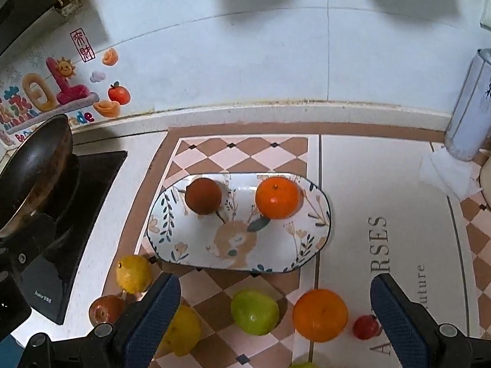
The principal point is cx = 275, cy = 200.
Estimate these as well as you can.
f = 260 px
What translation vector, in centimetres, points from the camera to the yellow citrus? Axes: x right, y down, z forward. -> (-19.5, 9.6, 31.8)
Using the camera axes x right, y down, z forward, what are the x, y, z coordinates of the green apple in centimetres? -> (-2.1, 12.2, 28.0)
